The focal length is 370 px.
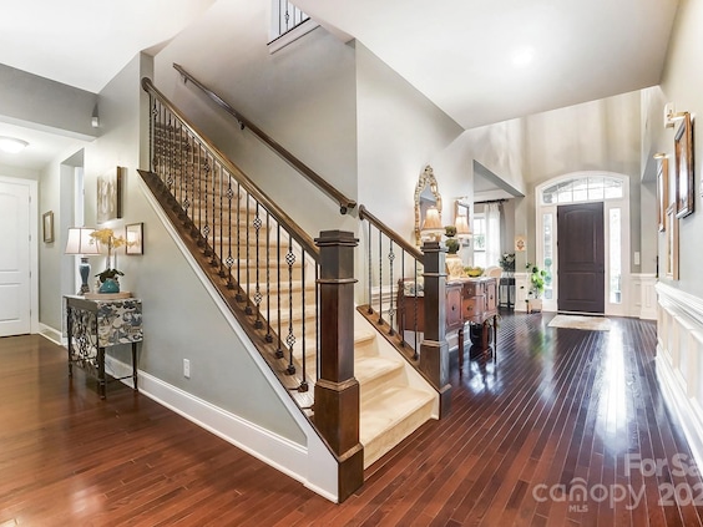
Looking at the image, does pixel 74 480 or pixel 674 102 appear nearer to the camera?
pixel 74 480

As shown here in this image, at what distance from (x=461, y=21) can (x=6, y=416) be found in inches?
177

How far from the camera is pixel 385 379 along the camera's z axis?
9.00 ft

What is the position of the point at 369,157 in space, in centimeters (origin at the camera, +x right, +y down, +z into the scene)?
(16, -94, 330)

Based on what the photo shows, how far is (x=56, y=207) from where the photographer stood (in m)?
5.29

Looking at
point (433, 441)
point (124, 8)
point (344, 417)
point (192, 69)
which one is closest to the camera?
point (344, 417)

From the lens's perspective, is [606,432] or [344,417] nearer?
[344,417]

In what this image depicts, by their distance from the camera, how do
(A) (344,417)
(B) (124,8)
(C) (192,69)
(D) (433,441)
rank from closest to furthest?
(A) (344,417), (D) (433,441), (B) (124,8), (C) (192,69)

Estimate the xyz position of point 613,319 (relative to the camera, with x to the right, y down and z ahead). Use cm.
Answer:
(490, 105, 694)

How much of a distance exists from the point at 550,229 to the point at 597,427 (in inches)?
256

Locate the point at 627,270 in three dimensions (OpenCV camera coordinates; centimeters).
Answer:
(539, 15, 725)

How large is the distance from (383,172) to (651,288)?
6.45 metres

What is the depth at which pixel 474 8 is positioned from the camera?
270 centimetres

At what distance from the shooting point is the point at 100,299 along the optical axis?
3.21 meters

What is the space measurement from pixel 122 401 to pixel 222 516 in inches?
74.3

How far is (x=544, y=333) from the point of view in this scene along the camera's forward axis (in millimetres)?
5771

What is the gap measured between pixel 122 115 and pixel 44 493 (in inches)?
126

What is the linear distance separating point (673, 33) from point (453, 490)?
11.9ft

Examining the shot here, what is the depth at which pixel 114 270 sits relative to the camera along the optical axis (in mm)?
3422

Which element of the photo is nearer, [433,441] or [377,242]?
[433,441]

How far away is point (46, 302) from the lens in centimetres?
563

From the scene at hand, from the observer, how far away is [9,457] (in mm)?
2190

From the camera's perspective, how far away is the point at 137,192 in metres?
3.34
